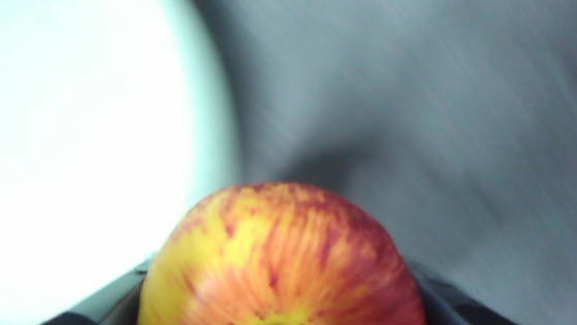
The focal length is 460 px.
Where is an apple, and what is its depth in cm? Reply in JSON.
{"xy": [278, 288], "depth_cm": 9.0}
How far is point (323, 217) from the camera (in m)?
0.096
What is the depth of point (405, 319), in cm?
9.6
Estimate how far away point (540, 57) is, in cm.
16.8
